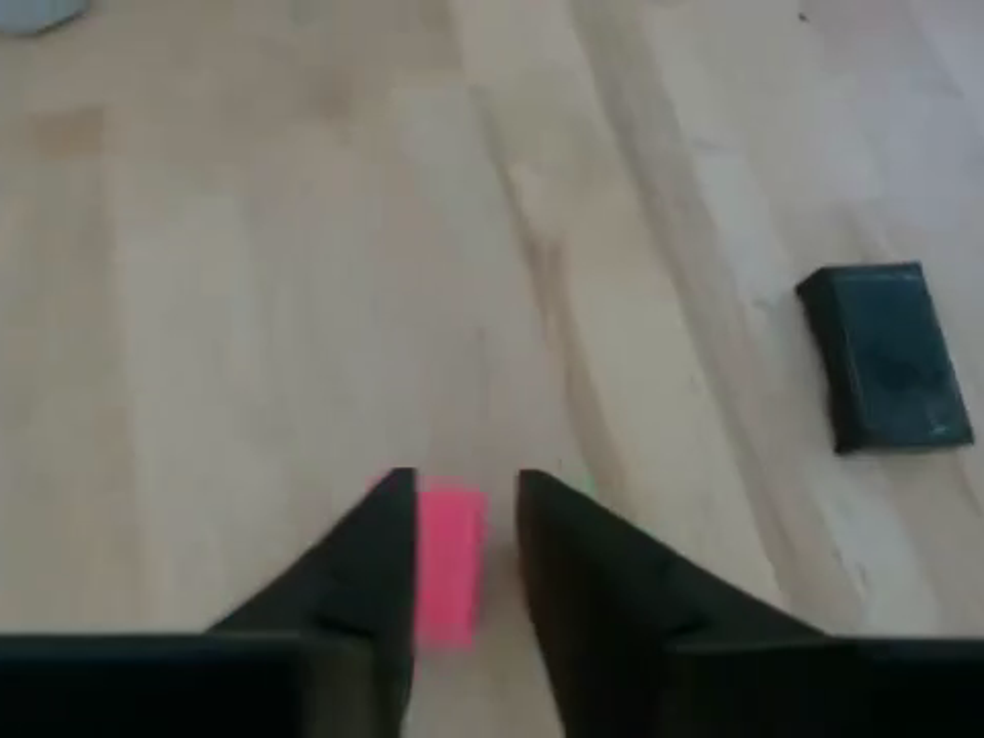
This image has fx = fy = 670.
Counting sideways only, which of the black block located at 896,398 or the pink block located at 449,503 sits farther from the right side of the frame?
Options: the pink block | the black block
the pink block
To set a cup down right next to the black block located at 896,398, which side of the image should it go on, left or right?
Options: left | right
right
